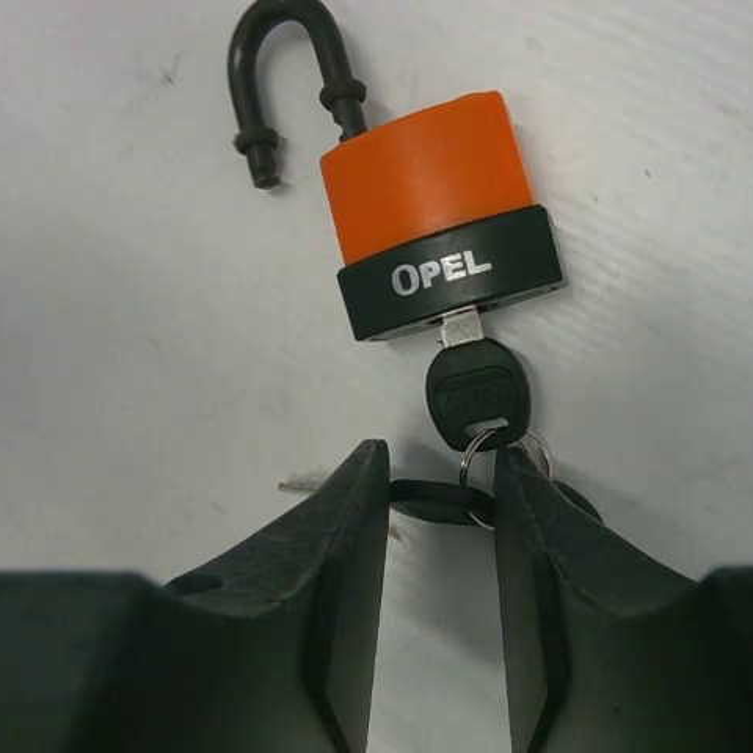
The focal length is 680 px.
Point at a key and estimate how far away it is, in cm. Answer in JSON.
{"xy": [480, 399], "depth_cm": 14.5}
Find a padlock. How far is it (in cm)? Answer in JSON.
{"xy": [443, 228], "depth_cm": 13.3}
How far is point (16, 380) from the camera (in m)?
0.185
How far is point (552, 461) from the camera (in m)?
0.154
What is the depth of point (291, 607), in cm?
5.9
